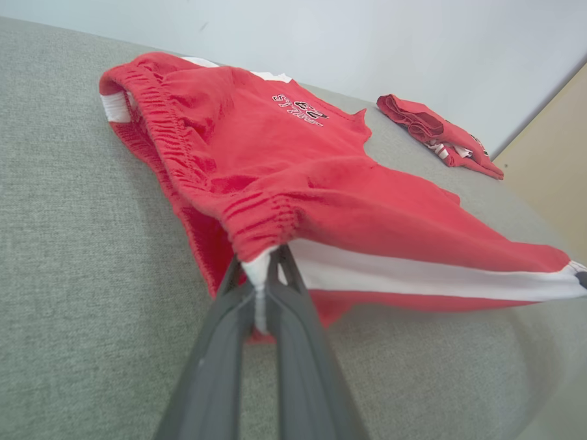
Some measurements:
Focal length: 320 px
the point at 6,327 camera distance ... 10.3 cm
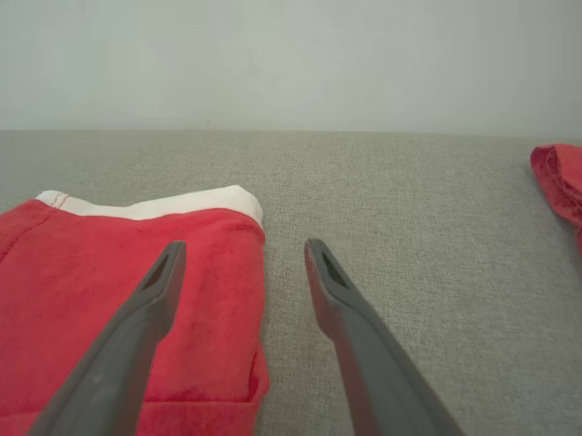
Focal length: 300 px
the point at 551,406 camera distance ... 13.2 cm
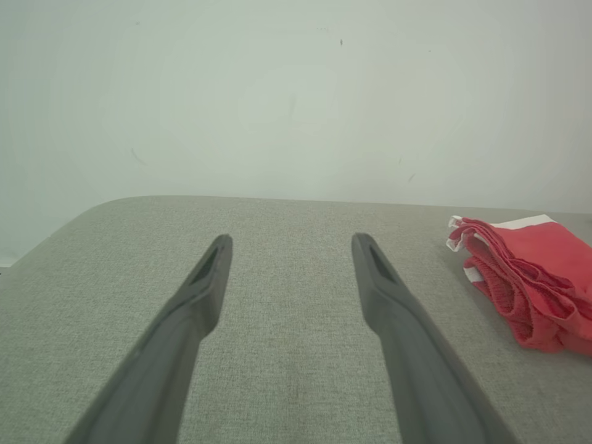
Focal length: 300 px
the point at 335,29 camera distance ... 54.3 cm
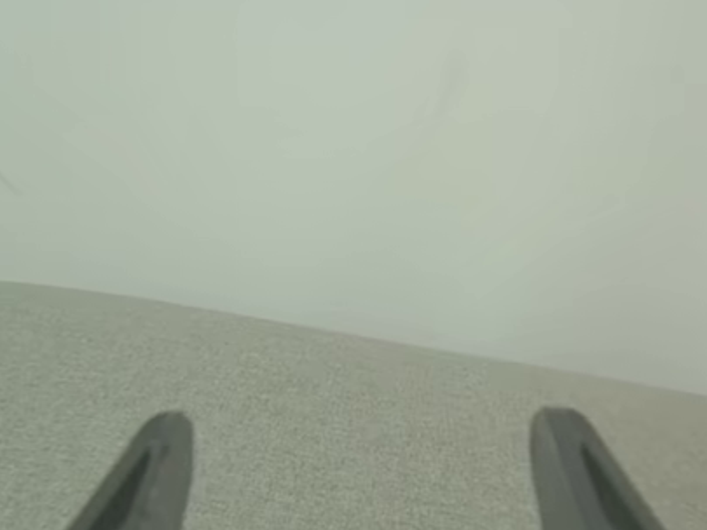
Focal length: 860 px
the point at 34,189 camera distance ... 64.5 cm
